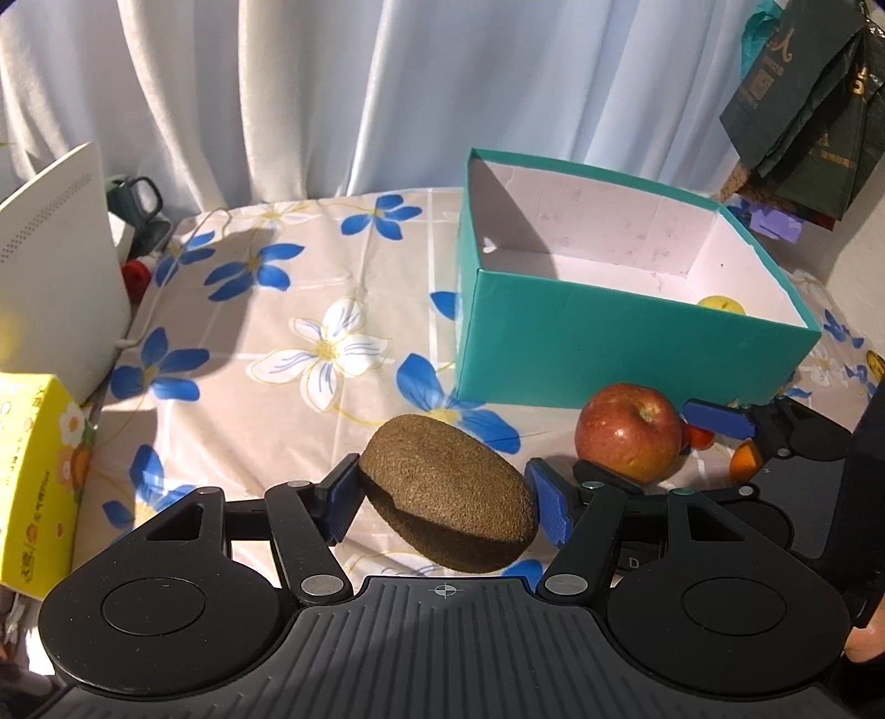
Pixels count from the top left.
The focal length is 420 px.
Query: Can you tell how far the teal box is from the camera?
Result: Maybe 0.409 metres.
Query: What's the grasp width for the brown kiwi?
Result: Maybe 0.039 metres.
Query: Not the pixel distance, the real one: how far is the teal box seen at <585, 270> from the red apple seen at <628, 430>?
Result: About 0.241 metres, straight-line.
